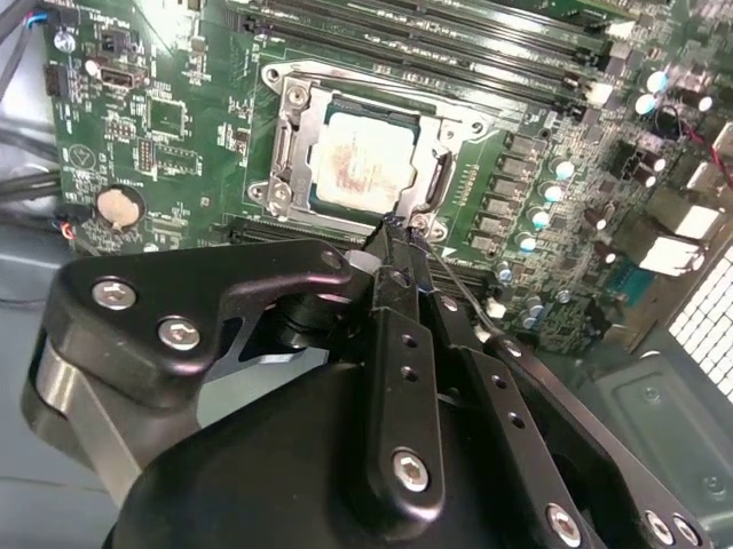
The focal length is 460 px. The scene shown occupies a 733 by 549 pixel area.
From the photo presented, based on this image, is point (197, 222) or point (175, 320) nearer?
point (175, 320)

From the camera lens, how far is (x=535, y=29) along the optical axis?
0.18 m

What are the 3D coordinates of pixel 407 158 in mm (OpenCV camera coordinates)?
(20, -52, 209)

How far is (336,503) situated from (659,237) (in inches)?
8.08

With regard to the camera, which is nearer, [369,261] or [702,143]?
[369,261]

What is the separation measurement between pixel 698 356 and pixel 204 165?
9.65 inches

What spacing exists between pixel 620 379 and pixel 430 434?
190mm

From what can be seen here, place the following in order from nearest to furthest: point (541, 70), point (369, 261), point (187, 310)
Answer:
1. point (187, 310)
2. point (369, 261)
3. point (541, 70)

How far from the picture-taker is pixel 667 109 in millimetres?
200

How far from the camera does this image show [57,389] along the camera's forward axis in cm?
7.0

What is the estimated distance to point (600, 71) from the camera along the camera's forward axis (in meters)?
0.18

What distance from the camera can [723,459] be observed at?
172mm

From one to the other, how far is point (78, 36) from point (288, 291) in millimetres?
172

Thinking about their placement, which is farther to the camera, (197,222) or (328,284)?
(197,222)

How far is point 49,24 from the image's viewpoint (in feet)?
0.61

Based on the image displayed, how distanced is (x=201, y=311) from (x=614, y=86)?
0.663 feet

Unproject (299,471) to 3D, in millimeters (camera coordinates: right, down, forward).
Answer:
(-9, 27, 62)

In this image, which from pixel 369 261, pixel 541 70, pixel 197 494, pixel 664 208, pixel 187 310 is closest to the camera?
pixel 197 494

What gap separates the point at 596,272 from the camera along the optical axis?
0.25 metres

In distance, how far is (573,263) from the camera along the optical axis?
9.64 inches

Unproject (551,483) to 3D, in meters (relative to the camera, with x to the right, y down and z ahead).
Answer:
(0.029, 0.033, 0.071)

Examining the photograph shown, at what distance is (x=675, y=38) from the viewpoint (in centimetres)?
18.7

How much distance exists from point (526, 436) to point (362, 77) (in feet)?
0.54
